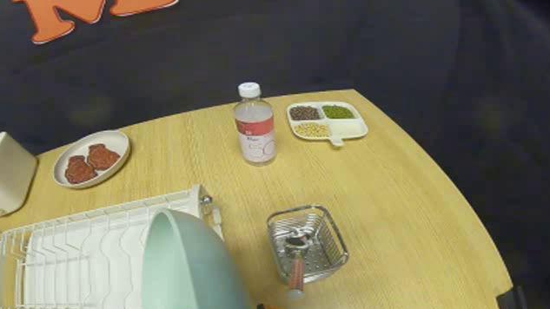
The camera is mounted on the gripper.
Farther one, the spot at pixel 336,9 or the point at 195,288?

the spot at pixel 336,9

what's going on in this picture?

a table holds a white dish rack, a clear bottle with a white cap, a small wire basket with a utensil in it, a plate with two brown pieces, and a divided dish of beans or grains, with a pale green object up close.

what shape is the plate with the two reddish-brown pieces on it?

round

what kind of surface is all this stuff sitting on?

it's on a light wood-look table with a curved edge.

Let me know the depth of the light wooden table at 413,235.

about 40.5 centimetres

